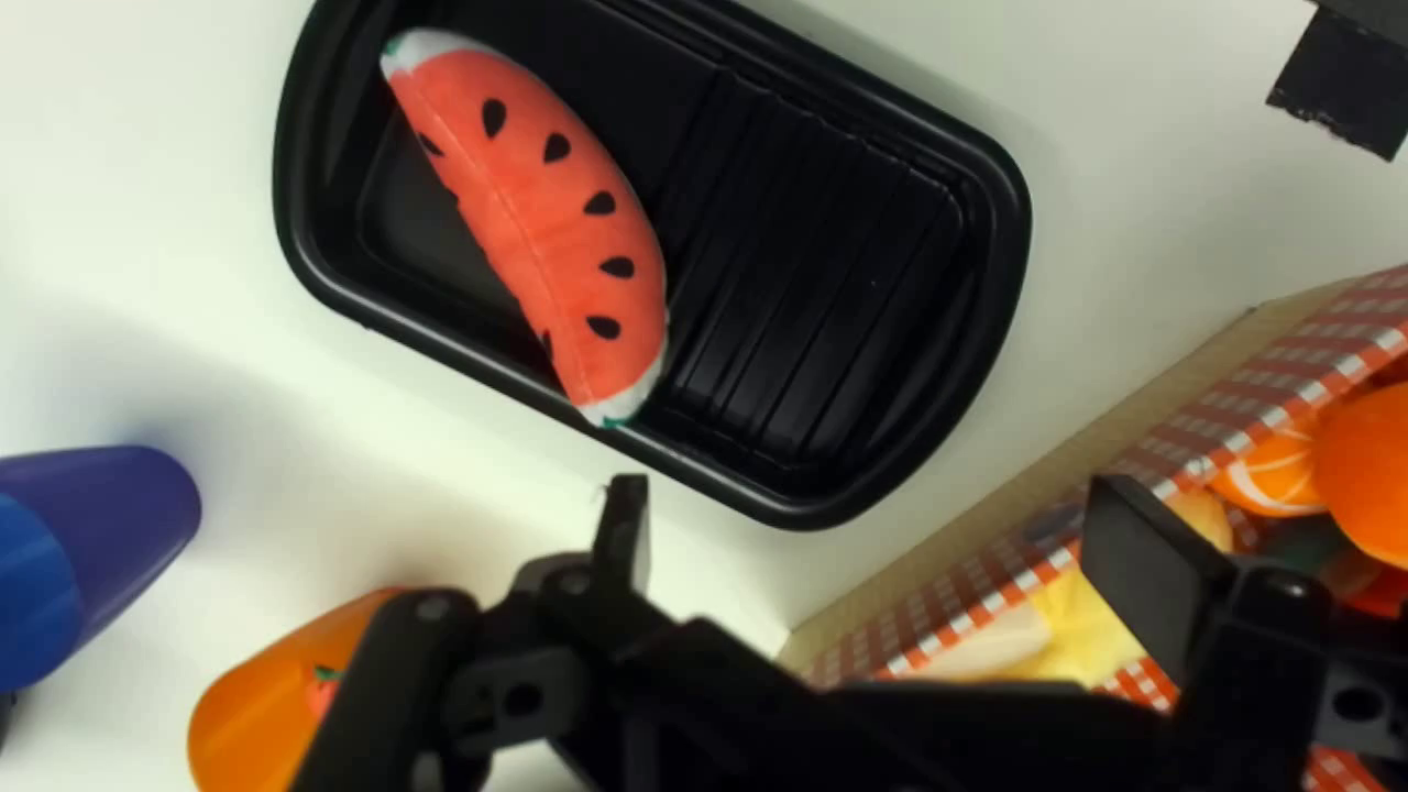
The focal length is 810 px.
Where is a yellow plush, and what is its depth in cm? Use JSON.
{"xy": [1082, 638], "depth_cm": 26.2}
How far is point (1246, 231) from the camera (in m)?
0.293
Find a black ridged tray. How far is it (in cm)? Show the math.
Pixel: (820, 285)
Edges: (299, 40), (985, 379)
Apparent size = √((985 - 299)² + (379 - 40)²) = 765 px
Real size ≈ 25.9 cm
Depth = focal length · real size / apparent size = 810 · 25.9 / 765 = 27.4 cm
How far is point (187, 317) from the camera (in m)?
0.323
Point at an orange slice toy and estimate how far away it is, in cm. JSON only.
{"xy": [1269, 474], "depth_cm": 26.0}
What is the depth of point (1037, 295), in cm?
30.3
